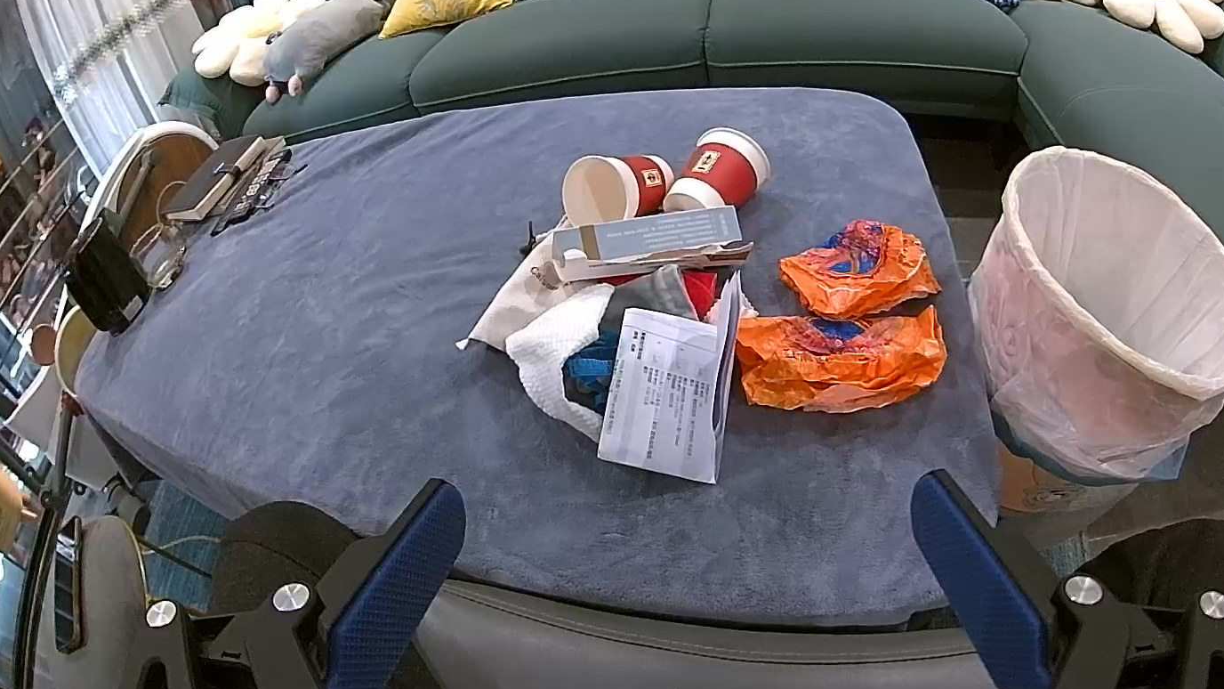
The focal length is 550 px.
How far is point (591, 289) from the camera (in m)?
0.386
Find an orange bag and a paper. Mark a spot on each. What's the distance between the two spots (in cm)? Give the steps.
Orange bag: at (797, 363), depth: about 33.8 cm
Paper: at (669, 396), depth: about 33.9 cm
Offset across the image: about 8.3 cm
Depth offset = 33.9 - 33.8 = 0.1 cm
Total distance = sqrt(offset across the image^2 + depth offset^2) = sqrt(8.3^2 + 0.1^2) = 8.3 cm
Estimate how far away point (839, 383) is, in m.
0.342
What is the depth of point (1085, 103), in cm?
71.6
